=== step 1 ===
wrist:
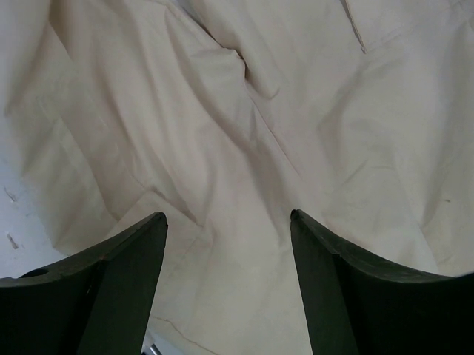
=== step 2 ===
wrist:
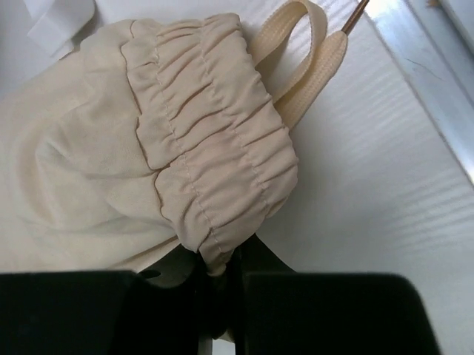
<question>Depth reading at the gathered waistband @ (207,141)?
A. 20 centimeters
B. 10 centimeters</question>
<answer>B</answer>
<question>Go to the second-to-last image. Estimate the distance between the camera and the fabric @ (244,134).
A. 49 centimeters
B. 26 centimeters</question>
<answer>B</answer>
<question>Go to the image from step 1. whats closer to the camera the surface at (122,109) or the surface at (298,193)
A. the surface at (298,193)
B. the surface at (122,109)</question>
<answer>A</answer>
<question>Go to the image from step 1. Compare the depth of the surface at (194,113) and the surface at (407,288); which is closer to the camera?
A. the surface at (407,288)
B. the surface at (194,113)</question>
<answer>A</answer>
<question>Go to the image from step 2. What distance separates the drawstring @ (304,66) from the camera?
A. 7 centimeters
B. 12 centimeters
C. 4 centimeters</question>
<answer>B</answer>
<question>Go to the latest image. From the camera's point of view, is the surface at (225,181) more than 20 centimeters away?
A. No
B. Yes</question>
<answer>A</answer>
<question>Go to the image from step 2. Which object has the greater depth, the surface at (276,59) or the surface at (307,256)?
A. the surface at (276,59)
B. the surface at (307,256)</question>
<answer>B</answer>
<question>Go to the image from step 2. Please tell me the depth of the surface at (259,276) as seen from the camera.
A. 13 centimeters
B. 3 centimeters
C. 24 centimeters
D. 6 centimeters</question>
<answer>B</answer>
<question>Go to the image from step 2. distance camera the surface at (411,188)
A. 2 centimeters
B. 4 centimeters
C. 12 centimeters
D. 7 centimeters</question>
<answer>C</answer>
